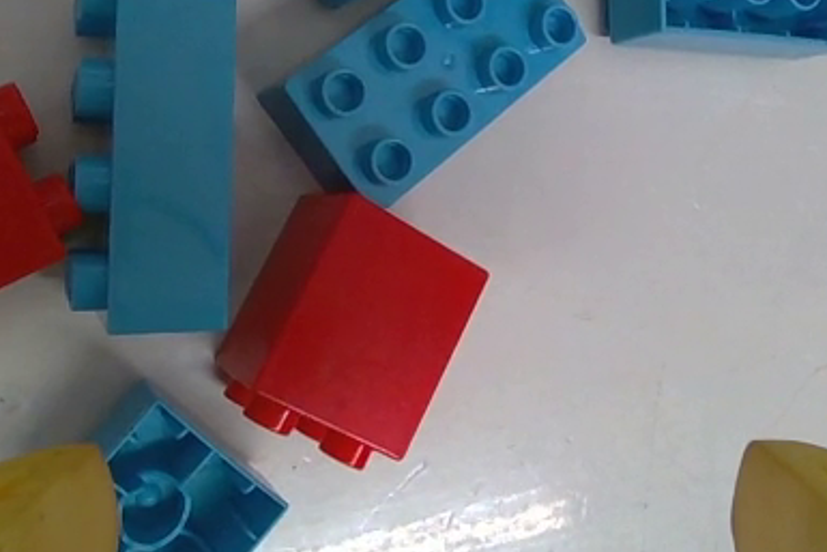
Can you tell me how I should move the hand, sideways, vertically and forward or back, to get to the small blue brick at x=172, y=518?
44 millimetres left / 48 millimetres down / 38 millimetres forward
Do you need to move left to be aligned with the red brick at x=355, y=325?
Yes
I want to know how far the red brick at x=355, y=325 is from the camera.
149 millimetres
